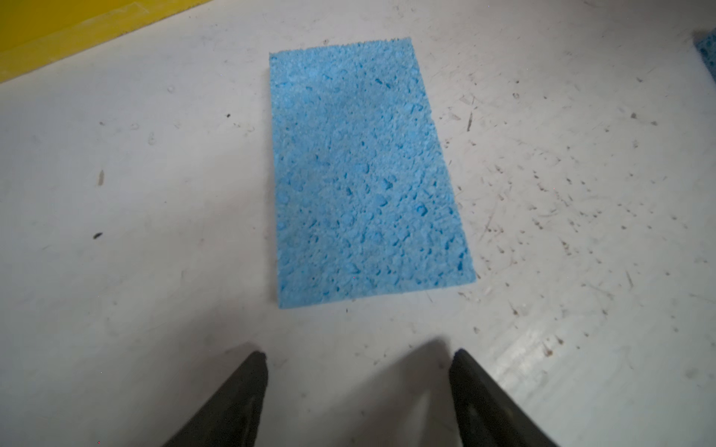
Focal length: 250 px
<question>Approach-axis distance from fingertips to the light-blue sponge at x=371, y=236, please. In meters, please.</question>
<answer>0.025 meters.</answer>
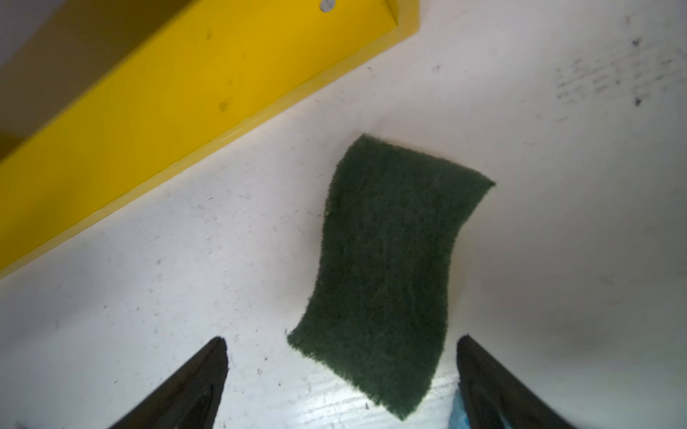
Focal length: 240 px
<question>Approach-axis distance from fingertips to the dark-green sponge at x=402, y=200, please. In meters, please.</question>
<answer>0.046 meters.</answer>
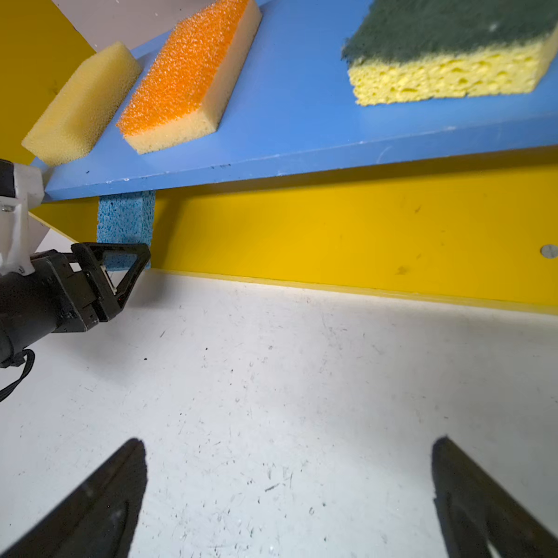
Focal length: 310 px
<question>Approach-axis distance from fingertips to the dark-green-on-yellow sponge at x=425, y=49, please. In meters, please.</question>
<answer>0.065 meters.</answer>
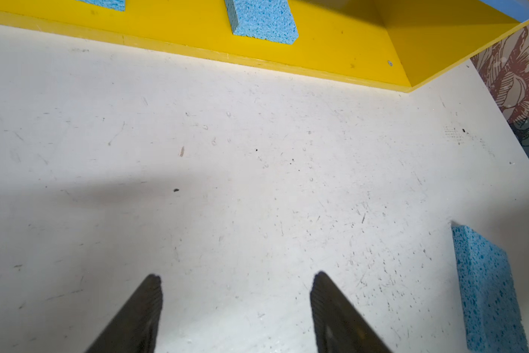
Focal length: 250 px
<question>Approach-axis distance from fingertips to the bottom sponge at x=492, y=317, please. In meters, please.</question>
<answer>0.089 meters.</answer>
